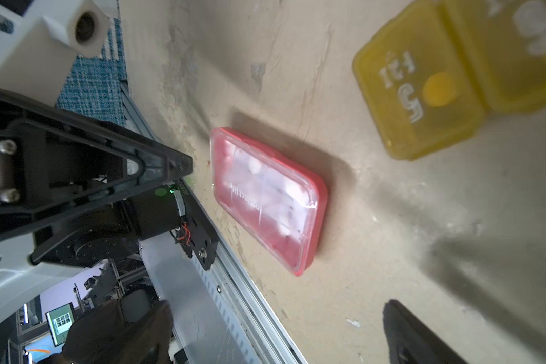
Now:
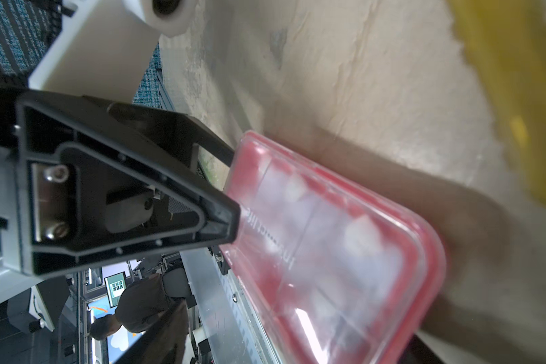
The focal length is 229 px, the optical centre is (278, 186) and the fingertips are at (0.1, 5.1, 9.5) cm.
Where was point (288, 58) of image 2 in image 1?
[267, 84]
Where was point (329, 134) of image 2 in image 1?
[299, 137]
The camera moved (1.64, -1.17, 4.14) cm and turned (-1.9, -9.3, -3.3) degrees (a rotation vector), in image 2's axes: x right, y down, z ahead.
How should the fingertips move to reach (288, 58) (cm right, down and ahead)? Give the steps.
Same point in image 1: (267, 84)
Lens distortion: small
With the camera's turn undone = (267, 84) rotated by (1.9, 9.3, 3.3) degrees = (311, 75)
Parallax in x = 311 − 288 = 23 px
Pixels from centre = 311 − 278 = 33 px
Depth = (focal length × move right − pixels from centre × move ahead) ÷ parallax = (229 × 1.64 − 33 × 4.14) ÷ 23 = (375.56 − 136.62) ÷ 23 = 238.94 ÷ 23 = 10.4 cm
Right of the camera ≈ 0.5 cm
Down from the camera ≈ -5.4 cm
Offset = (right, down, depth) − fingertips = (0.5, -5.4, 10.4) − (0.1, 5.1, 9.5) = (0.4, -10.5, 0.9) cm
If I closed now, would that point be between the fingertips? no
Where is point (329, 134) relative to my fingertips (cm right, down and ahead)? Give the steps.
Same point in image 1: (299, 137)
Lens distortion: small
With the camera's turn undone = (299, 137) rotated by (1.9, 9.3, 3.3) degrees = (341, 130)
Parallax in x = 341 − 329 = 12 px
Pixels from centre = 341 − 278 = 63 px
Depth = (focal length × move right − pixels from centre × move ahead) ÷ parallax = (229 × 1.64 − 63 × 4.14) ÷ 12 = (375.56 − 260.82) ÷ 12 = 114.74 ÷ 12 = 9.6 cm
Right of the camera ≈ 2.1 cm
Down from the camera ≈ -2.0 cm
Offset = (right, down, depth) − fingertips = (2.1, -2.0, 9.6) − (0.1, 5.1, 9.5) = (2.0, -7.1, 0.1) cm
If I closed now, would that point be between the fingertips? no
